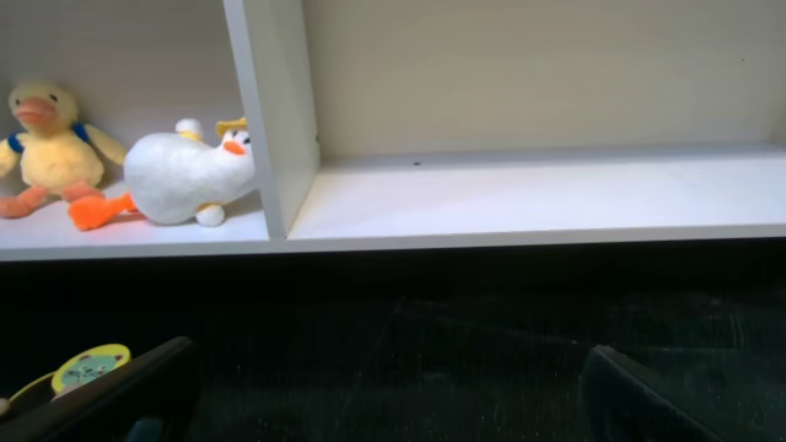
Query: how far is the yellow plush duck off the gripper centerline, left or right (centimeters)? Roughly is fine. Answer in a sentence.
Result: The lateral offset of the yellow plush duck from the gripper fingertips is 32 centimetres to the left.
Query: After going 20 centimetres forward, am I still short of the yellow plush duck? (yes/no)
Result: yes
